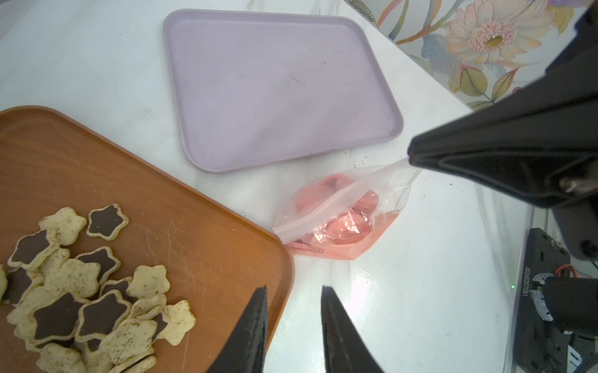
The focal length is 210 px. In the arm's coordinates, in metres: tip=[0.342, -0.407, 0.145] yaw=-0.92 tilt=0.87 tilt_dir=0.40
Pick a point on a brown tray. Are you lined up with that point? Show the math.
Brown tray: at (63, 167)
Spot straight below the gripper: (261, 282)
Offset right in the image ≈ -0.189 m
Offset up in the image ≈ 0.095 m
Image right, in the arm's axes = (cos(yaw), sin(yaw)) = (cos(-0.92), sin(-0.92)) = (0.606, -0.796)
Image up, in the arm's axes = (-sin(yaw), cos(yaw)) = (0.796, 0.606)
Move = offset right × image right + offset up × image up = -0.189 × (0.606, -0.796) + 0.095 × (0.796, 0.606) = (-0.039, 0.208) m
New position = tip + move = (0.342, -0.407) + (-0.039, 0.208) = (0.303, -0.199) m
Distance to move = √((-0.039)² + 0.208²) = 0.212 m
Lined up (within 0.02 m)? 0.212 ≥ 0.02, so no
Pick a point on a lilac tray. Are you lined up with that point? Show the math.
Lilac tray: at (283, 91)
Spot straight below the gripper: (261, 282)
Offset right in the image ≈ 0.018 m
Offset up in the image ≈ 0.225 m
Image right, in the arm's axes = (cos(yaw), sin(yaw)) = (cos(-0.92), sin(-0.92)) = (0.606, -0.796)
Image up, in the arm's axes = (-sin(yaw), cos(yaw)) = (0.796, 0.606)
Move = offset right × image right + offset up × image up = 0.018 × (0.606, -0.796) + 0.225 × (0.796, 0.606) = (0.190, 0.122) m
New position = tip + move = (0.342, -0.407) + (0.190, 0.122) = (0.532, -0.285) m
Distance to move = √(0.190² + 0.122²) = 0.226 m
Lined up (within 0.02 m)? 0.226 ≥ 0.02, so no
